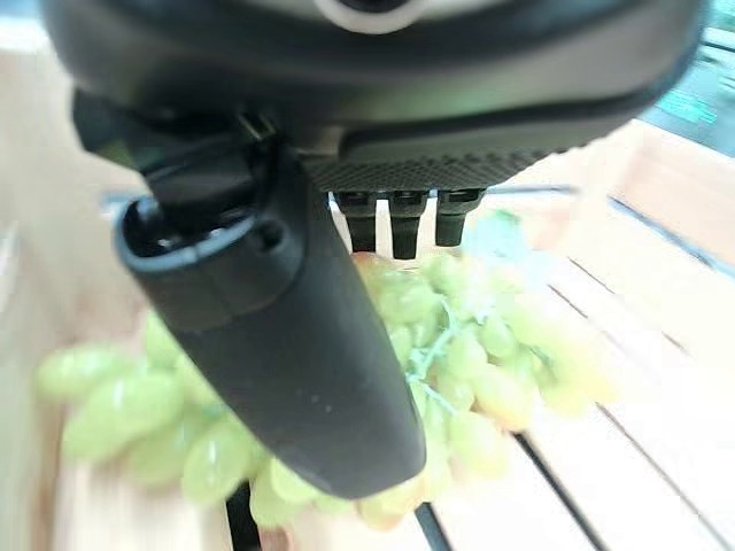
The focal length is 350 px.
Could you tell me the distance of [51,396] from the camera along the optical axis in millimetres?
144

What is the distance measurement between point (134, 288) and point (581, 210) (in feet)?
1.11

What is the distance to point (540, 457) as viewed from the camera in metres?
0.18

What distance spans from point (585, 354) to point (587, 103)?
0.14 m

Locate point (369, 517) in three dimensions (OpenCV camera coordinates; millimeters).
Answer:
(1, 81, 120)

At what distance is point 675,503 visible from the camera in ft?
0.58

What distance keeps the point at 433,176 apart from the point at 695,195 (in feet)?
0.89

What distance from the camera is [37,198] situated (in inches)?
5.78

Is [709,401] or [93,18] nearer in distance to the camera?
[93,18]

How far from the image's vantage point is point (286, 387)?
0.06m

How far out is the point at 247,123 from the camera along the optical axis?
0.05 meters

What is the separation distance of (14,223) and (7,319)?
0.04 meters

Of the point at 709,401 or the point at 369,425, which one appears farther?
the point at 709,401

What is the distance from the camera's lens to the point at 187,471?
0.419 feet

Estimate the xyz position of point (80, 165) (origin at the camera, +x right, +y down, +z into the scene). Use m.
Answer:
(-0.124, -0.052, 0.150)

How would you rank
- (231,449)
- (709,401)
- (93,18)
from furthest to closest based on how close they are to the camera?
(709,401) → (231,449) → (93,18)

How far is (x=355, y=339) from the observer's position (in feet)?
0.23

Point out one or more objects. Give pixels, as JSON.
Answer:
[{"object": "grapes", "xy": [494, 346]}]
